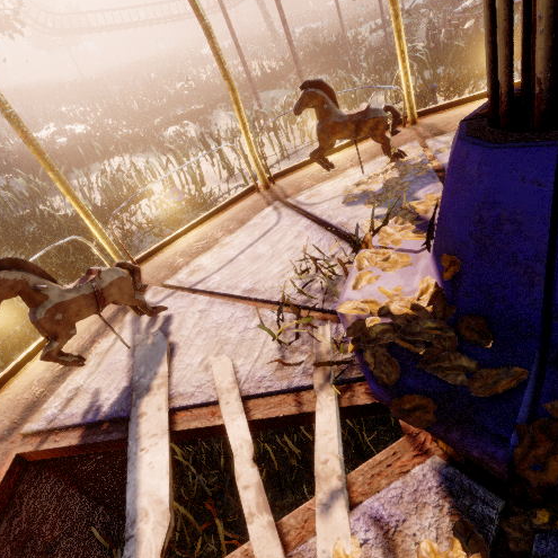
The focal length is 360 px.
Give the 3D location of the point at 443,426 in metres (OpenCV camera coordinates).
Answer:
(0.43, 0.39, 0.90)

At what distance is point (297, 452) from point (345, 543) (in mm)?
1920

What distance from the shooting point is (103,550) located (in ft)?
9.17

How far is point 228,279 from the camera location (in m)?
3.24

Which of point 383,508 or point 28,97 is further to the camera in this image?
point 28,97

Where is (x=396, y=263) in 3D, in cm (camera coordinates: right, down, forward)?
(50, -6, 151)

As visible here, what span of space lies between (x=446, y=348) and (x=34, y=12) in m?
67.3

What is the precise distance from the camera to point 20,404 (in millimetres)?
2730

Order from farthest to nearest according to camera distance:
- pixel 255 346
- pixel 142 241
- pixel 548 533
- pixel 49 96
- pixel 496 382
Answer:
1. pixel 49 96
2. pixel 142 241
3. pixel 255 346
4. pixel 548 533
5. pixel 496 382

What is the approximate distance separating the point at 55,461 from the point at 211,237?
2.50 metres

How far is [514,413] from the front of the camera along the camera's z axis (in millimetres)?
832

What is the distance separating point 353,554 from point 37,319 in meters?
2.24

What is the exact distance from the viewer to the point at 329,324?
2159mm

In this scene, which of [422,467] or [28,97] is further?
[28,97]

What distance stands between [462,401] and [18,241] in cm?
1272

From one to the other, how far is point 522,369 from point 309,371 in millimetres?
1172

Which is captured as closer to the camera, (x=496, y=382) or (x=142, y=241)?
(x=496, y=382)

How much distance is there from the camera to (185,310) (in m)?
3.03

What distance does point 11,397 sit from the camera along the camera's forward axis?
111 inches

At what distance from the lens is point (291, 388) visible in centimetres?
190

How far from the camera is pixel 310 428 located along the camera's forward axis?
360 cm

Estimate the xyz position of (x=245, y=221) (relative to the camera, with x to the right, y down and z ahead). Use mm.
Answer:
(-380, -642, 4223)

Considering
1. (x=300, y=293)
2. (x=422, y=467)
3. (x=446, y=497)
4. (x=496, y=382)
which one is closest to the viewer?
(x=496, y=382)
